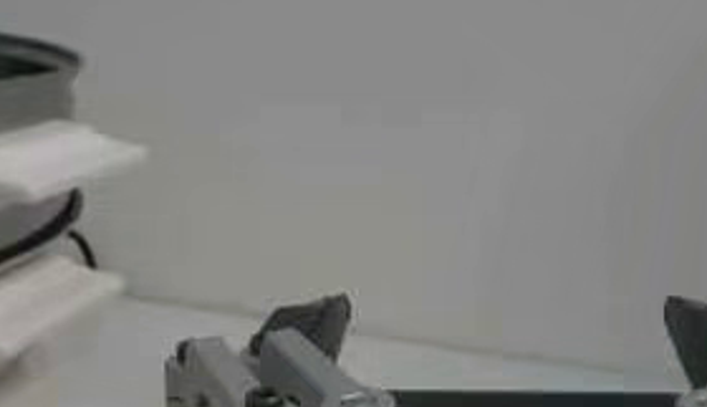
So how far away from us is the point at (685, 208) in this picture? Tell me briefly.
I'd say 58.8 centimeters.
I need the actual distance from the point at (584, 89) to the point at (629, 175), not the on-screen one. Tell me briefly.
My estimate is 7.2 centimeters.
Say whether the point at (584, 89) is located less than 80 centimeters from the camera that shot this. Write 1 for yes and 0 for no.
1
I need to know: is the point at (660, 157) over 100 centimeters from the camera? Write 1 for yes and 0 for no.
0
Camera-to-point at (311, 251) range? Tell me briefly.
Its depth is about 67.3 centimeters.
depth from camera for the point at (624, 115)
Tell me briefly.
It's about 58.2 centimeters away.
